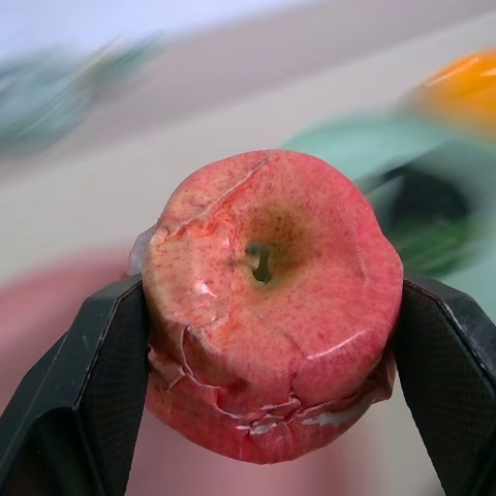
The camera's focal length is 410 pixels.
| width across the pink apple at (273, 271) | 5.0 cm |
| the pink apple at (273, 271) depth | 9.7 cm |
